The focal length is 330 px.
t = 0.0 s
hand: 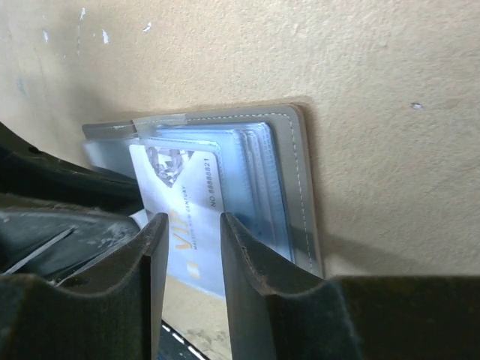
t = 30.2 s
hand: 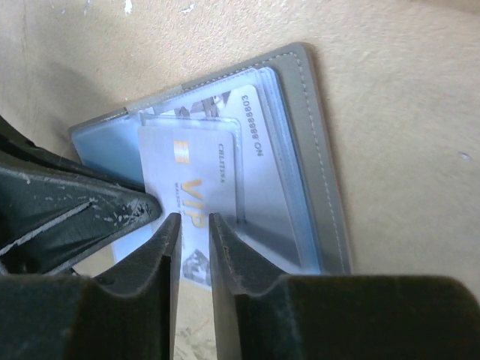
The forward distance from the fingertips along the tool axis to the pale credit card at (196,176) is 1.9 centimeters.
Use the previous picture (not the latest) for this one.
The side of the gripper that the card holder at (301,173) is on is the right.
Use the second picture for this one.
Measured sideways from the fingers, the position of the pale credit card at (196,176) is 0.1 centimeters to the right.
